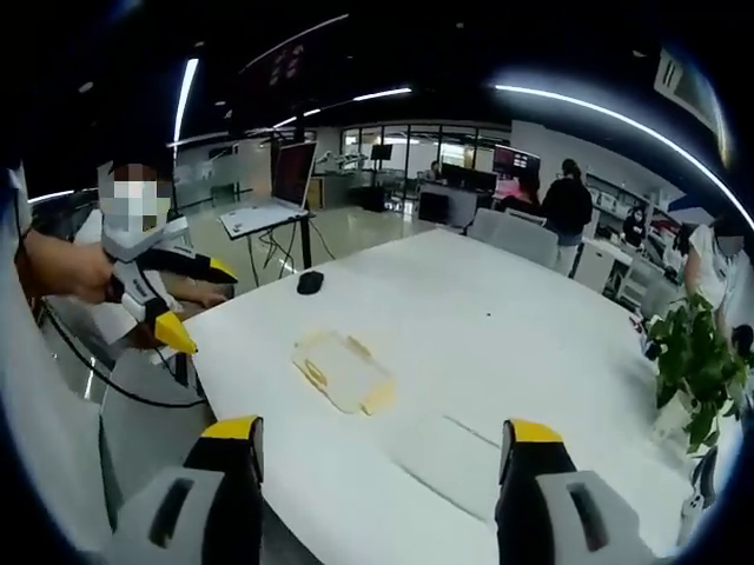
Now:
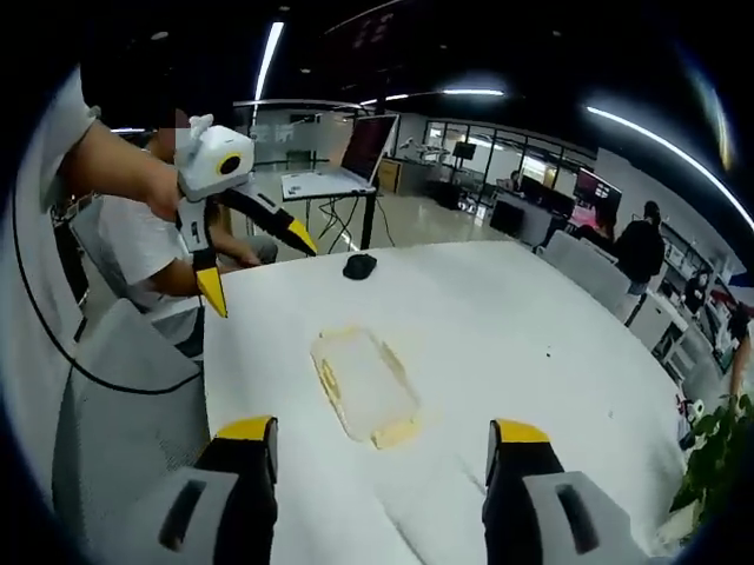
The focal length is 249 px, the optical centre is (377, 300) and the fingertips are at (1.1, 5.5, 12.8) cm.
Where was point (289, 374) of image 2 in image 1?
[278, 380]
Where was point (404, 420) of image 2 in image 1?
[382, 390]
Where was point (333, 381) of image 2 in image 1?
[319, 373]
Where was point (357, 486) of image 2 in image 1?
[361, 447]
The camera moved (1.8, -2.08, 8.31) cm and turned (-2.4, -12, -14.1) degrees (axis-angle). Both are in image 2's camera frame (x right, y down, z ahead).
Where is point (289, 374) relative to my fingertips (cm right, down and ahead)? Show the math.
Match in image 1: (278, 380)
Lens distortion: too large to triangulate
Depth by eye ≈ 32.2 cm
Right of the camera ≈ -12.3 cm
Down from the camera ≈ 10.5 cm
Offset = (right, down, depth) - fingertips = (-12.3, 10.5, 32.2) - (1.1, 5.5, 12.8) = (-13.4, 5.0, 19.4) cm
Between the fingers? no
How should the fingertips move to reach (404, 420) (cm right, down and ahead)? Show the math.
Match in image 1: (382, 390)
Lens distortion: too large to triangulate
Depth by eye ≈ 29.1 cm
Right of the camera ≈ 3.5 cm
Down from the camera ≈ 15.4 cm
Offset = (right, down, depth) - fingertips = (3.5, 15.4, 29.1) - (1.1, 5.5, 12.8) = (2.4, 9.9, 16.3) cm
Between the fingers? no
